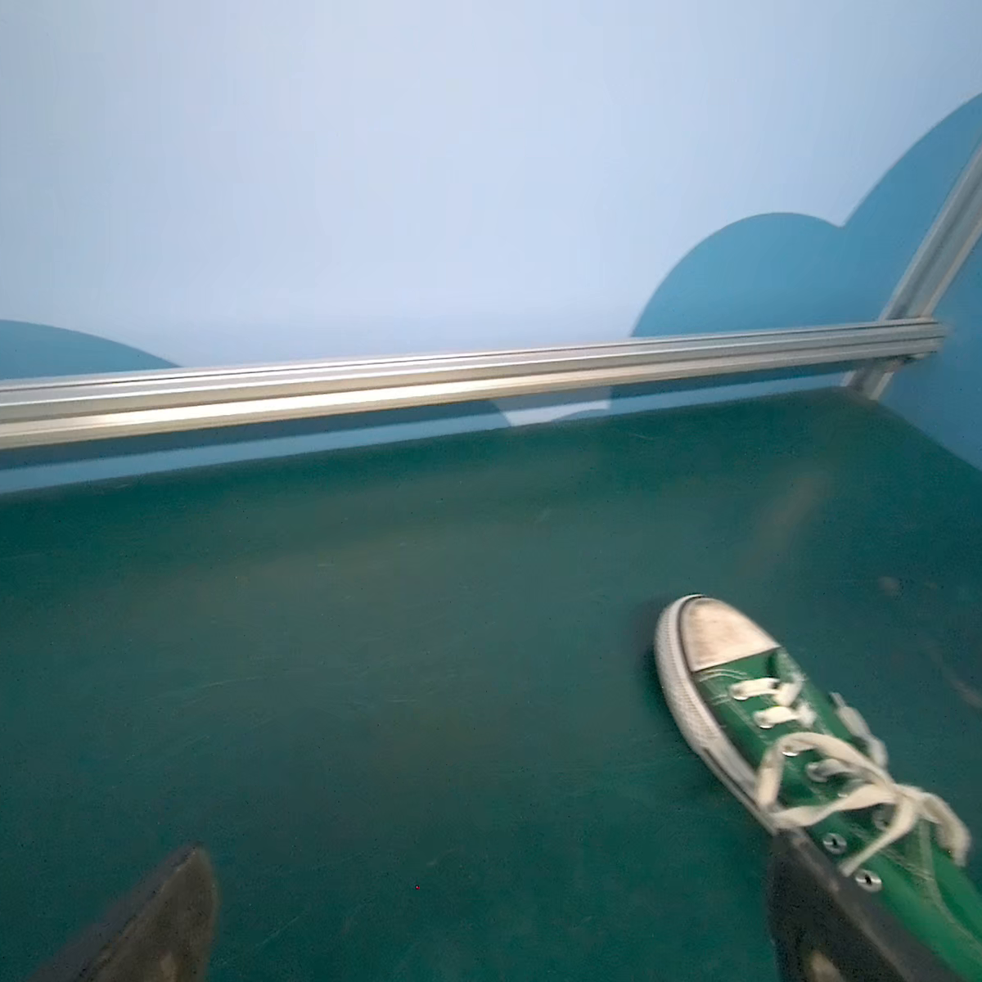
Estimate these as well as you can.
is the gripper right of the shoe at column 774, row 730 No.
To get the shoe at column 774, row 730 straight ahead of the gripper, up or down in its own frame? Down.
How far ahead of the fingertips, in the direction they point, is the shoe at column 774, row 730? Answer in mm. 156 millimeters.
